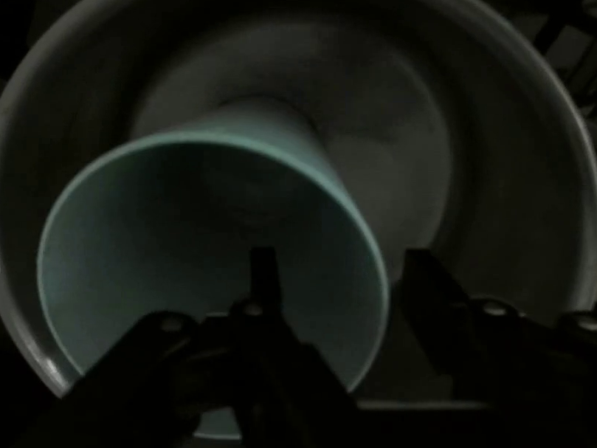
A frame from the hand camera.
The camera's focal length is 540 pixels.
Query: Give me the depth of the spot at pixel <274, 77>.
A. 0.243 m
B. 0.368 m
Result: A
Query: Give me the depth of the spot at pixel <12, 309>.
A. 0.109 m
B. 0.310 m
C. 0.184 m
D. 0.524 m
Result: C
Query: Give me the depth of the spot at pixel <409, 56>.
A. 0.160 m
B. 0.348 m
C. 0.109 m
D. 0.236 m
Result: D
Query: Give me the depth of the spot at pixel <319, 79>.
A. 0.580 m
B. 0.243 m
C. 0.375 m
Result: B
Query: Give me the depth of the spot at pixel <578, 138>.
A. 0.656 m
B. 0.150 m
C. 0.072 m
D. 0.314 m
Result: B
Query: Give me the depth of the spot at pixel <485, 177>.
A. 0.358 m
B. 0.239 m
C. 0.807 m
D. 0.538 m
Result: B
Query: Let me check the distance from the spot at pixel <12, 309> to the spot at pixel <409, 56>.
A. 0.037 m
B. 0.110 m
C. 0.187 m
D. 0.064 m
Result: C
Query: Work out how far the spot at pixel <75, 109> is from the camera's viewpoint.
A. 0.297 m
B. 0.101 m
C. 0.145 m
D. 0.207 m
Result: D
